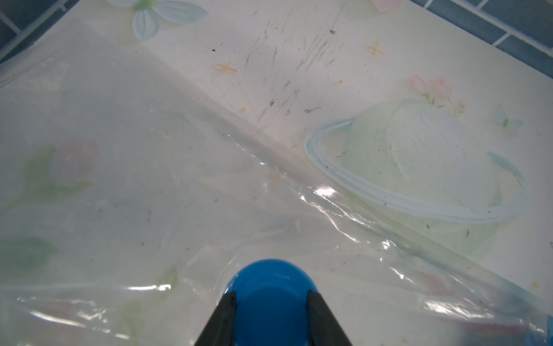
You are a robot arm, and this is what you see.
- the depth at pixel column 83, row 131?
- Around 18.7 cm.
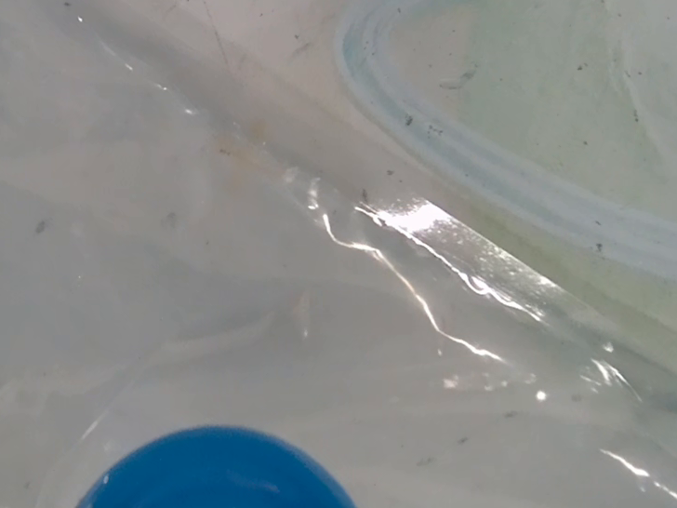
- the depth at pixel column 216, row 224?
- Around 18.3 cm.
